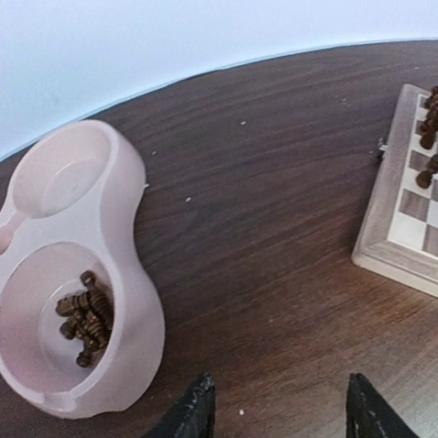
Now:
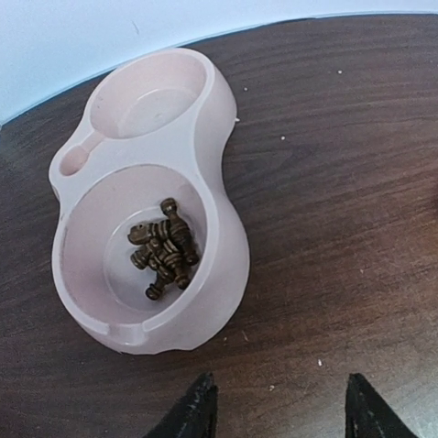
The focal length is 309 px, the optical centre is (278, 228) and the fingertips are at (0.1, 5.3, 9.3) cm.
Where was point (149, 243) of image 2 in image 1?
[73, 315]
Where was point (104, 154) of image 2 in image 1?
[26, 234]
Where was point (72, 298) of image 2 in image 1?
[11, 372]
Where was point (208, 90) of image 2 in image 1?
[112, 163]
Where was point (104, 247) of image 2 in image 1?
[37, 321]
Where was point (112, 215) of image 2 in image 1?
[39, 291]
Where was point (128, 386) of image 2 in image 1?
out of view
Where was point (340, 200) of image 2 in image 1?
[245, 254]
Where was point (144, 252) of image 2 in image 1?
[70, 323]
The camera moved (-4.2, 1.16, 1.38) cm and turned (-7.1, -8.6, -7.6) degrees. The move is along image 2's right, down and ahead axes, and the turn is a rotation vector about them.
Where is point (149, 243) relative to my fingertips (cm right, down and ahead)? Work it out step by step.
Same point in image 1: (73, 315)
Lens distortion: too large to triangulate
Estimated depth ~ 22.7 cm
Right of the camera ~ -10.1 cm
Down from the camera ~ 1.2 cm
Offset = (right, down, depth) - fingertips = (-10.1, 1.2, 22.7) - (0.1, 5.3, 9.3) = (-10.2, -4.1, 13.4) cm
Is that point where the fingertips would close? no
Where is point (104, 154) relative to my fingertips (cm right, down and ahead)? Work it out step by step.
Same point in image 1: (26, 234)
Lens distortion: too large to triangulate
Estimated depth ~ 22.5 cm
Right of the camera ~ -14.5 cm
Down from the camera ~ -6.2 cm
Offset = (right, down, depth) - fingertips = (-14.5, -6.2, 22.5) - (0.1, 5.3, 9.3) = (-14.6, -11.5, 13.2) cm
Is that point where the fingertips would close? no
